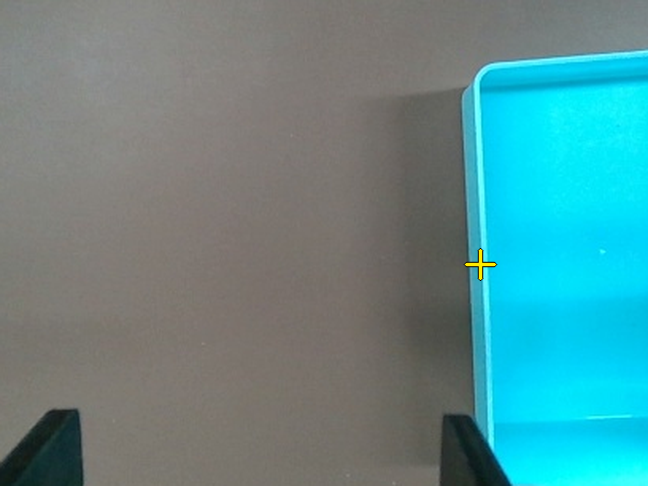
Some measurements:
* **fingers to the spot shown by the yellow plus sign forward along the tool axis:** 28.5 cm
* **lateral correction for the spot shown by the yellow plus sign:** right
